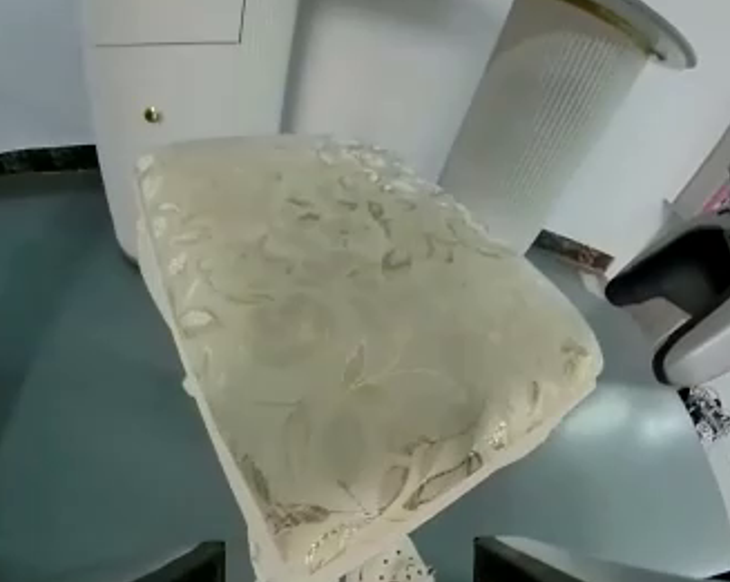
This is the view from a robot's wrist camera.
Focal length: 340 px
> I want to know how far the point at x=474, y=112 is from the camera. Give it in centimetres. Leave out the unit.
70.0
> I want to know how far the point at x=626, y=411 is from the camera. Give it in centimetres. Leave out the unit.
75.3
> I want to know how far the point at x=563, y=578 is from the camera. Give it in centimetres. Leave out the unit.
4.4
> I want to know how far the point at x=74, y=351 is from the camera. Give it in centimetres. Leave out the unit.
50.4
